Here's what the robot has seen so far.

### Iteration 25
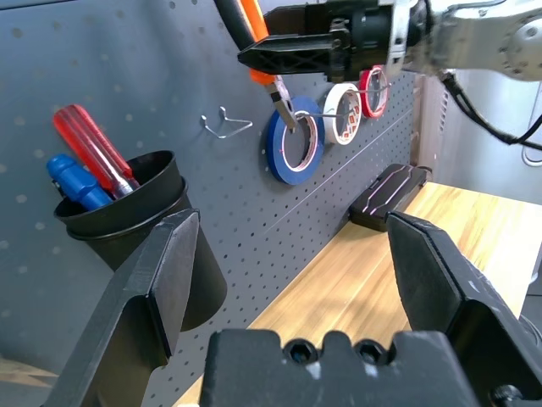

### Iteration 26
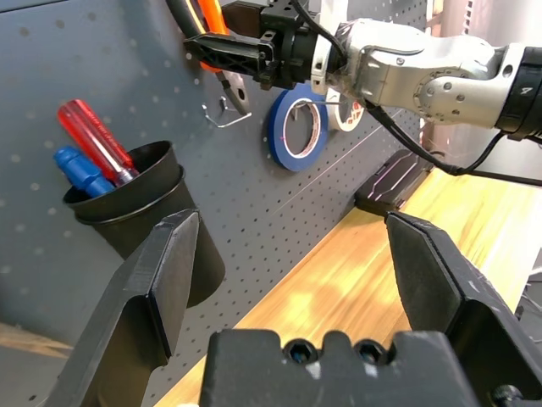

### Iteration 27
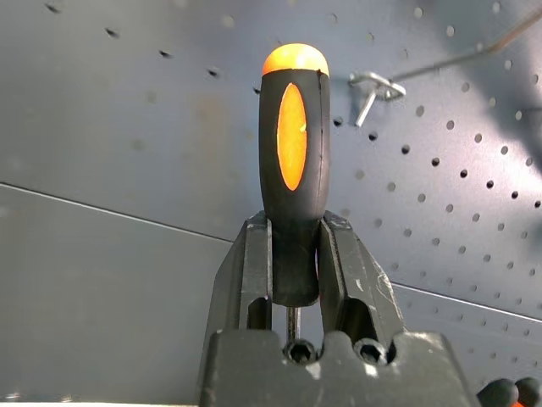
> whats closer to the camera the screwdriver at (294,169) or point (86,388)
the screwdriver at (294,169)
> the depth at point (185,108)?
about 17.3 cm
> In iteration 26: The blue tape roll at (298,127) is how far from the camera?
about 46.8 cm
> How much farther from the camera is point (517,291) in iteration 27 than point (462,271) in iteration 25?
17.7 cm
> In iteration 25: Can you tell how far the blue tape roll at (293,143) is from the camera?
about 45.8 cm
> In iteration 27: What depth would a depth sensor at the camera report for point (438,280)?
about 23.8 cm
